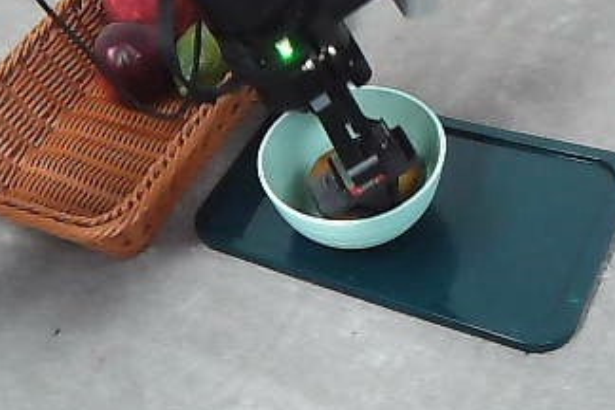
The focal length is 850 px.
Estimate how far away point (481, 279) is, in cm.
53.0
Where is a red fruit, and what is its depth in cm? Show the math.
Position in the image: (128, 46)
Edge pixels: (121, 23), (141, 100)
Span in pixels = sqrt((141 - 121)^2 + (100 - 23)^2) = 80 px
Physical span ≈ 5.7 cm
Distance from the camera = focal length * physical span / span in pixels = 850 * 5.7 / 80 = 60.6 cm
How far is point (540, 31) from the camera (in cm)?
66.5
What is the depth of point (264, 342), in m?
0.532
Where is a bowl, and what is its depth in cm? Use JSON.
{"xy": [297, 139], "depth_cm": 56.5}
